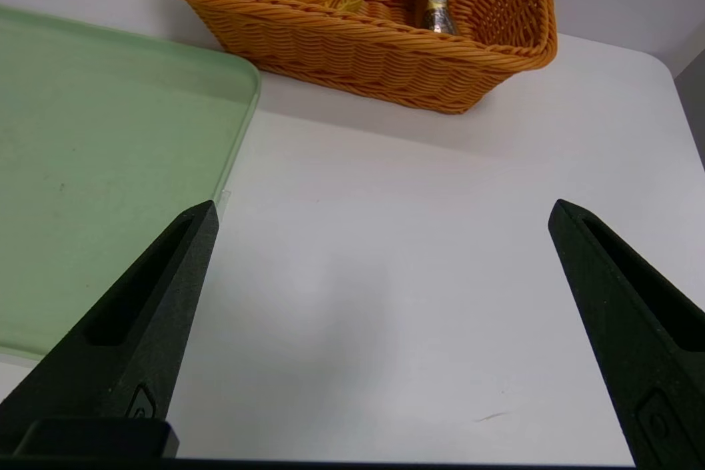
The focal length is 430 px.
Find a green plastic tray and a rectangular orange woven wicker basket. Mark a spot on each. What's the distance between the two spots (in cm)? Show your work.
Green plastic tray: pixel (82, 119), depth ~ 32.7 cm
Rectangular orange woven wicker basket: pixel (357, 52), depth ~ 32.5 cm
Difference in the image plane ~ 21.5 cm
Depth difference = 32.7 - 32.5 = 0.2 cm
Straight-line distance = sqrt(difference in the image plane**2 + depth difference**2) = sqrt(21.5**2 + 0.2**2) = 21.5 cm
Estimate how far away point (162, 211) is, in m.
0.30
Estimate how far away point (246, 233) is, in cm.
29.8
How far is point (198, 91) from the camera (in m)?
0.36
